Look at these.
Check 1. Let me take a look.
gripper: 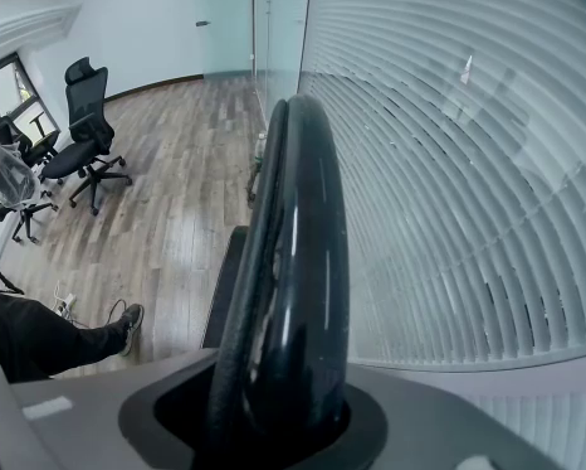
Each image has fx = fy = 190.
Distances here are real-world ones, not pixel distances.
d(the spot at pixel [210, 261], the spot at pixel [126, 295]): 0.58 m
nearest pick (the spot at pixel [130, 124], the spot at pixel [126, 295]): the spot at pixel [126, 295]
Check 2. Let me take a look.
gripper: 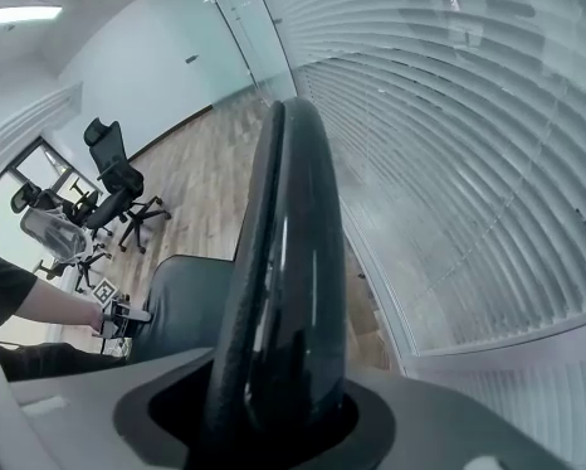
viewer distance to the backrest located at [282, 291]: 0.07 m
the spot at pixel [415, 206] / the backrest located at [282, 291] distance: 0.46 m
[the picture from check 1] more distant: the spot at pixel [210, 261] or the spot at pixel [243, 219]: the spot at pixel [243, 219]
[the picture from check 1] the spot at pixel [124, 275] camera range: 0.89 m
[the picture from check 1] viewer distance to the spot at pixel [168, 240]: 1.08 m
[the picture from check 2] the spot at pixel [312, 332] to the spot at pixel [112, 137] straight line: 2.30 m
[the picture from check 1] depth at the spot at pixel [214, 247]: 1.10 m
